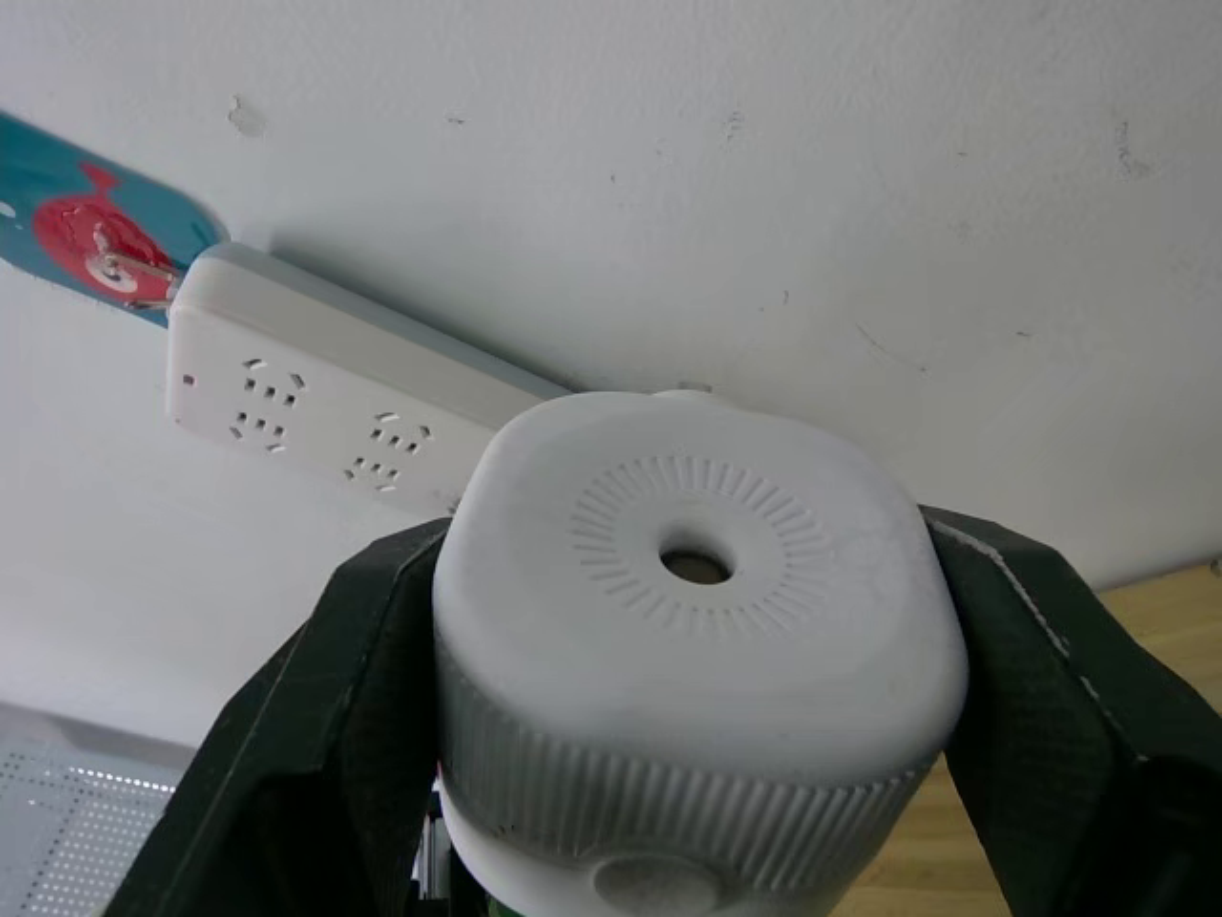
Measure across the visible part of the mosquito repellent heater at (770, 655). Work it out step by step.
Physical size ~ 5.1 cm
Endpoints: (438, 655), (963, 655)
Apparent size = 963 - 438 = 525 px
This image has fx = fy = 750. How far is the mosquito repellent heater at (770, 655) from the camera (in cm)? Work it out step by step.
Distance = focal length * physical size / apparent size = 750 * 5.1 / 525 = 7.3 cm
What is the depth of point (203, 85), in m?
0.190
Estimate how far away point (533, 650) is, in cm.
6.7
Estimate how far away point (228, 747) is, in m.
0.059
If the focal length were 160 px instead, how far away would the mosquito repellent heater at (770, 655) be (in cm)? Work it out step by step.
Distance = focal length * physical size / apparent size = 160 * 5.1 / 525 = 1.6 cm
